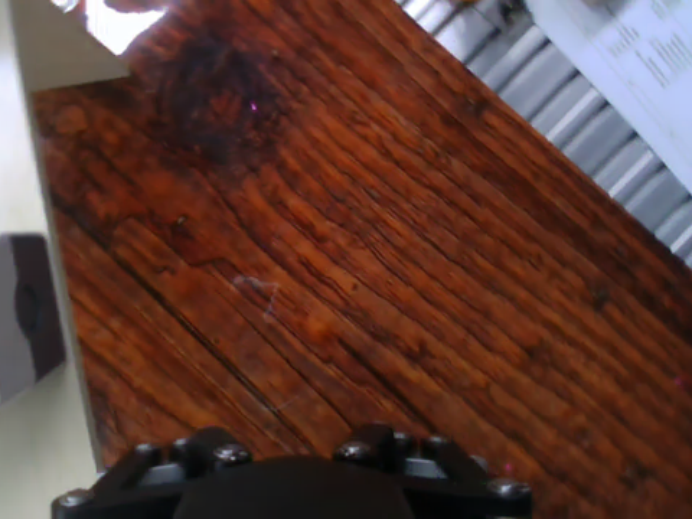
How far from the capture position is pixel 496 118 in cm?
61.3

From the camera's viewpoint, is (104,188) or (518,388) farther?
(518,388)

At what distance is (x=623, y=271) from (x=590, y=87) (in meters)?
0.175

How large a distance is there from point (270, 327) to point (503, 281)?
0.737 feet

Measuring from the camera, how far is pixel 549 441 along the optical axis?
2.103ft

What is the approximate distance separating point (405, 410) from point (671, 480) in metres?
0.266

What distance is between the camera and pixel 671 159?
62.9 centimetres

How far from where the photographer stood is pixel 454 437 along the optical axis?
0.634 m

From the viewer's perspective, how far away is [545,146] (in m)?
0.618

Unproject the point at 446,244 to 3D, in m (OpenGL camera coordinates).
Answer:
(0.094, 0.014, -0.618)

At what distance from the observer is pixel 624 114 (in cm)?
62.2

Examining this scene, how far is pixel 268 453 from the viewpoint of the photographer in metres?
0.621

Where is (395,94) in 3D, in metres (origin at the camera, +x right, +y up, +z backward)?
(0.046, 0.152, -0.603)

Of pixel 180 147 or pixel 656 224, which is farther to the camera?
pixel 656 224

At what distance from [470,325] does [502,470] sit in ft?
0.473

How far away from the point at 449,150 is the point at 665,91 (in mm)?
207

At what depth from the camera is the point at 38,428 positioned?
13.39 inches

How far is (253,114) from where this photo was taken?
0.594 m

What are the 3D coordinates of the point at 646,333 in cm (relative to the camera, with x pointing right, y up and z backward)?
(28.4, -7.0, -64.0)

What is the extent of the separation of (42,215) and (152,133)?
0.899ft
